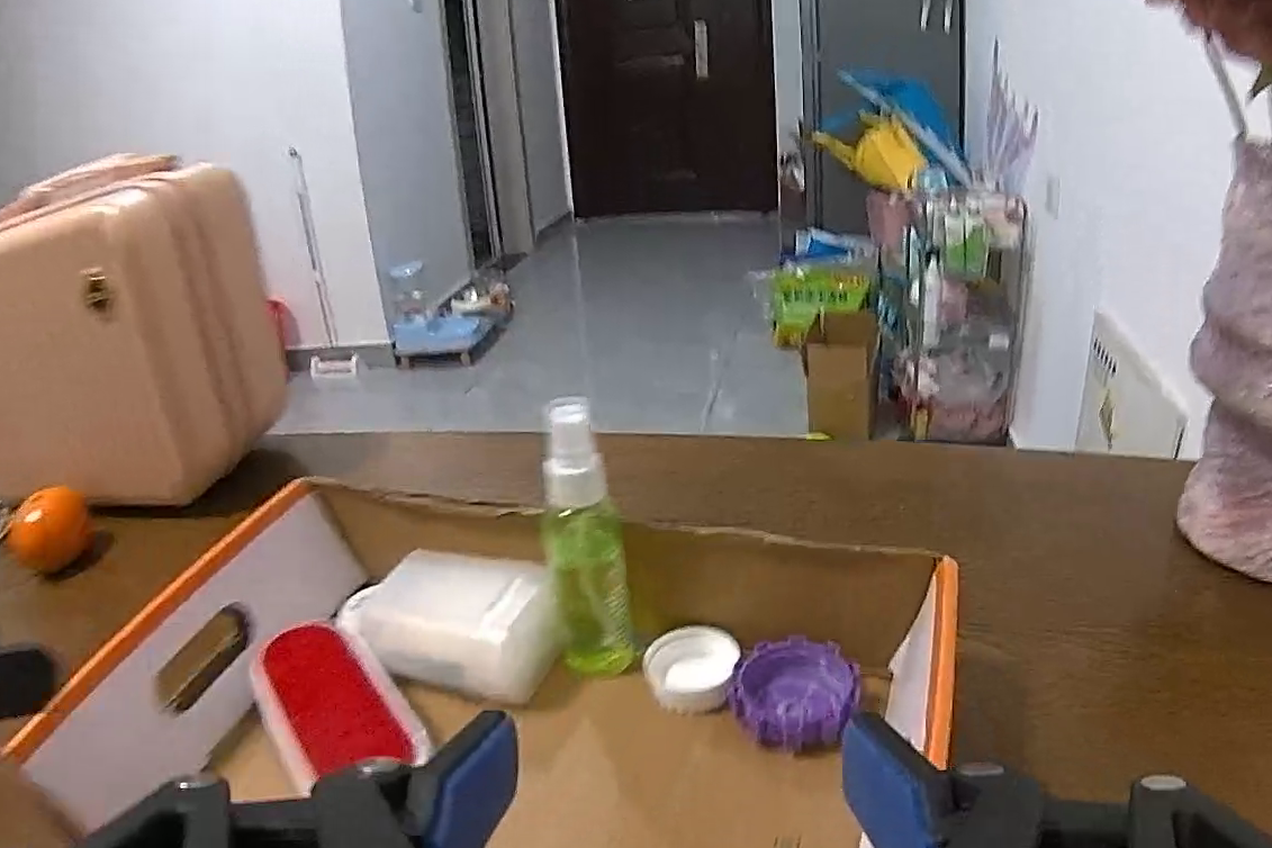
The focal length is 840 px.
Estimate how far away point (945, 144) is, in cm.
214.2
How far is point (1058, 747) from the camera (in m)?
0.32
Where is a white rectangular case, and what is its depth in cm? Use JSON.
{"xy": [454, 623], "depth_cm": 35.6}
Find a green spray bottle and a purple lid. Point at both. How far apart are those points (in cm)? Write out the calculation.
Green spray bottle: pixel (586, 552), depth ≈ 34.2 cm
Purple lid: pixel (793, 693), depth ≈ 33.7 cm
Gap across the image ≈ 10.2 cm
Depth gap = 34.2 - 33.7 = 0.5 cm
Distance = √(gap across the image² + depth gap²) = √(10.2² + 0.5²) = 10.2 cm
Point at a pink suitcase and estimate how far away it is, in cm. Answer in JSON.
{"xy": [101, 333], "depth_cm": 44.5}
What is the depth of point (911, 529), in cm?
46.7
